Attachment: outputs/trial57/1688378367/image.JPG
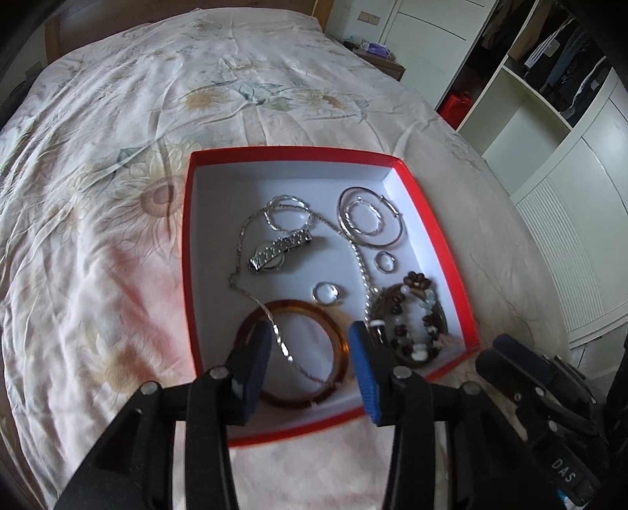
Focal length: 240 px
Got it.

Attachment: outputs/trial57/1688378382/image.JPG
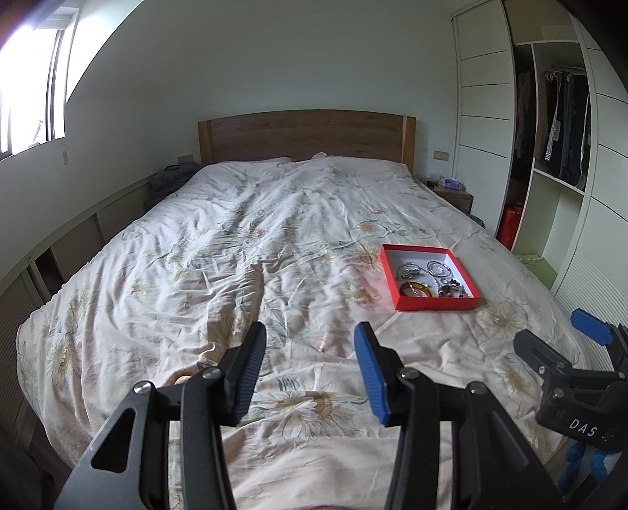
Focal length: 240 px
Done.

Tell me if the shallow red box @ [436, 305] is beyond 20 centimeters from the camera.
Yes.

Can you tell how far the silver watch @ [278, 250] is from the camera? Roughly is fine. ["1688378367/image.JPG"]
18 centimeters.

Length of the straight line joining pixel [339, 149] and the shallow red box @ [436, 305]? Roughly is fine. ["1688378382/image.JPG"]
174 centimeters.

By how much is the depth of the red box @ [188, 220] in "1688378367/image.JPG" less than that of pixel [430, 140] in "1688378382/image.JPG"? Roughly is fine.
168 centimeters.

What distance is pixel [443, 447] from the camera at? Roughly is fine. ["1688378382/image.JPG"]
20 centimeters.

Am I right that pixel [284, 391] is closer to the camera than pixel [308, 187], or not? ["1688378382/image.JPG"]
Yes.

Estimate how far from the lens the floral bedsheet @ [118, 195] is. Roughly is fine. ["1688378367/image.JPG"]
17 centimeters.

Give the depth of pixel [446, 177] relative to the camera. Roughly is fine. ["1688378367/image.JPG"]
28 centimeters.

